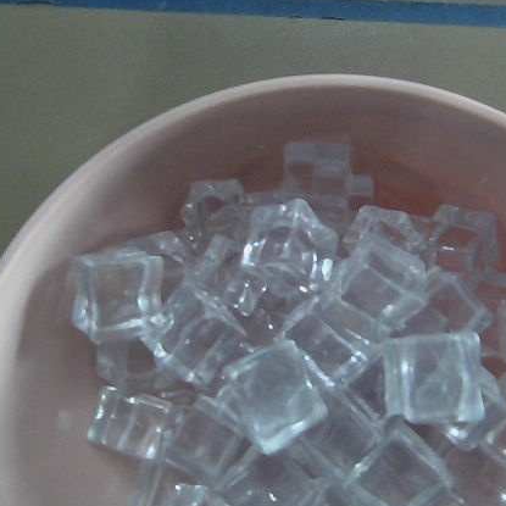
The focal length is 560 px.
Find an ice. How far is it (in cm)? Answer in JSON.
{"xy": [431, 370], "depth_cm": 15.3}
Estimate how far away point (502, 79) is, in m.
0.250
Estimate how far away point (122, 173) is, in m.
0.159
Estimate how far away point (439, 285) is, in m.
0.175
